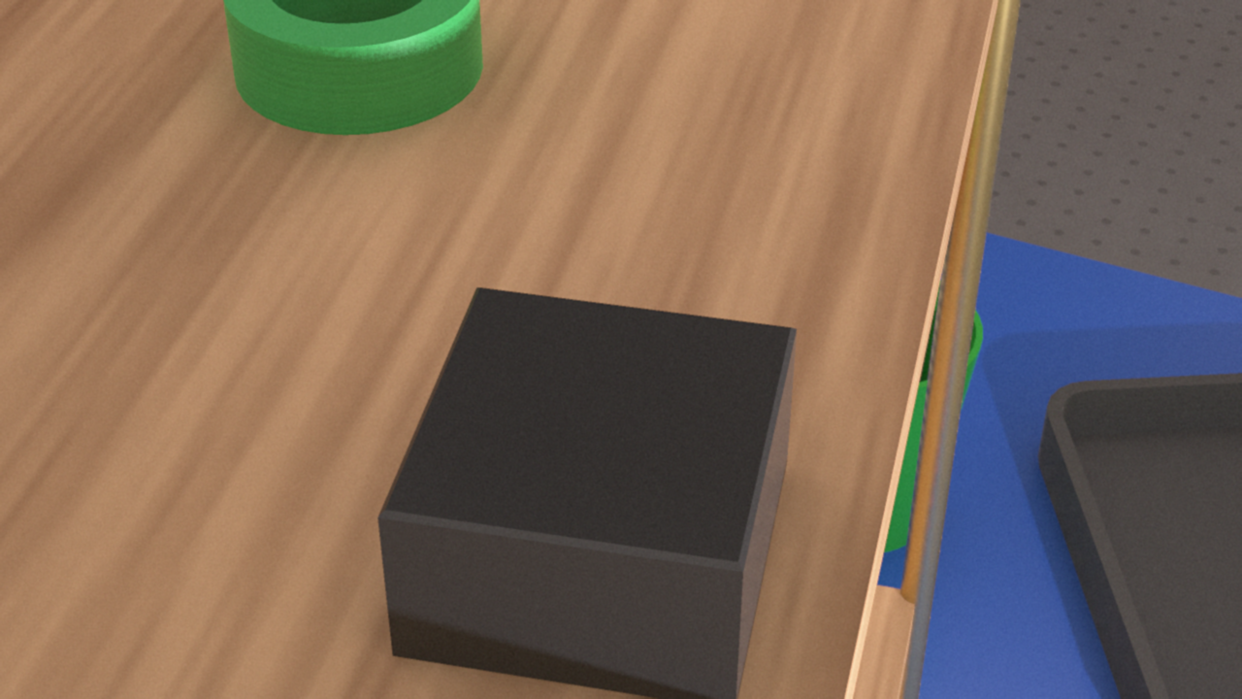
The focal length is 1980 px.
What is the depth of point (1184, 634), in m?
0.864
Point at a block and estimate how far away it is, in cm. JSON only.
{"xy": [591, 496], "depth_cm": 25.7}
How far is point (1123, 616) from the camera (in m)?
0.832
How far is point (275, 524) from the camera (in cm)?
29.3
